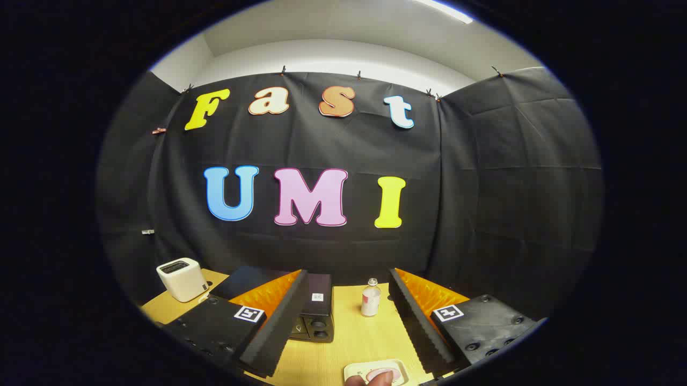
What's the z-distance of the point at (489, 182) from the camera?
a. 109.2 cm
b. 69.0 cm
b
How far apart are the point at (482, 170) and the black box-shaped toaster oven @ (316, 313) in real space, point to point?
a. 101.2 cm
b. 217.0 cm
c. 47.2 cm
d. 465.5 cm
a
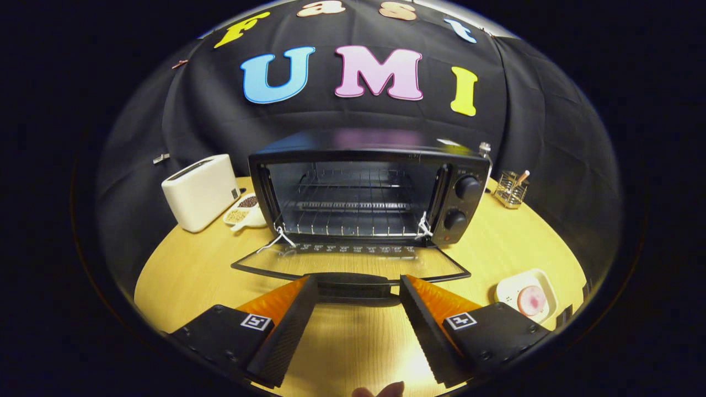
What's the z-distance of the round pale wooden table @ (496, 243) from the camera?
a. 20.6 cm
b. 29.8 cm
b
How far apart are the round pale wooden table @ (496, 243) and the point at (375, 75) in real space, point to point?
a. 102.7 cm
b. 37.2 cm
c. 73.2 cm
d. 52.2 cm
c
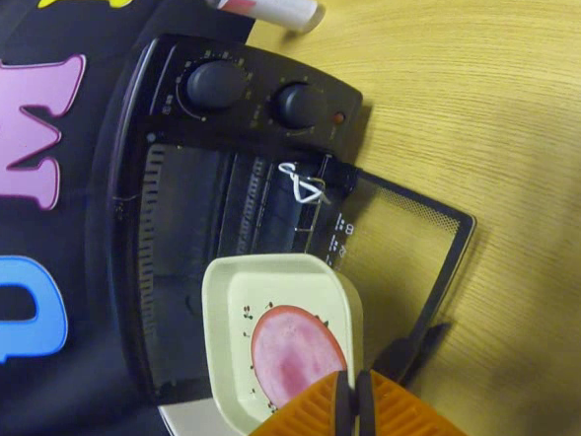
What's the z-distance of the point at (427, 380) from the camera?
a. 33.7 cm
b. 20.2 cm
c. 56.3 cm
b
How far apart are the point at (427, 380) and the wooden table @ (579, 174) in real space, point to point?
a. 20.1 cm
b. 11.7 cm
a
